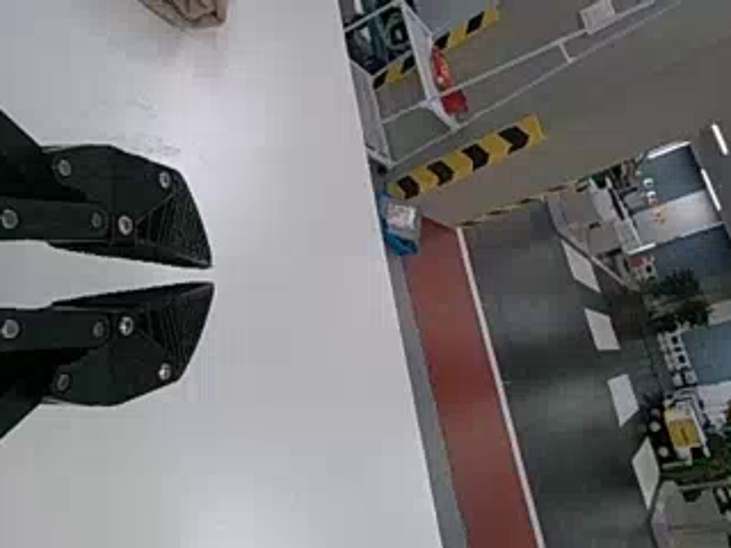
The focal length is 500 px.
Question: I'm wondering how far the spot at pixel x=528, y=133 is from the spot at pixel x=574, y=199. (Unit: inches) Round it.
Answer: approx 192 inches

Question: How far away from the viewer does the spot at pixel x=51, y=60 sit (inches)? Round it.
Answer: It's about 13 inches away.

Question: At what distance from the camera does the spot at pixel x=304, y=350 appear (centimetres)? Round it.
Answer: About 43 centimetres.

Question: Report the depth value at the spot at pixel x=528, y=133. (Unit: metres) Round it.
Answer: It's roughly 2.19 metres from the lens.

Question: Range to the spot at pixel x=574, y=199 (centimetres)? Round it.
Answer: I'd say 658 centimetres.

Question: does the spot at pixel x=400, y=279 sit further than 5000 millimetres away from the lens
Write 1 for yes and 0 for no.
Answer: 0

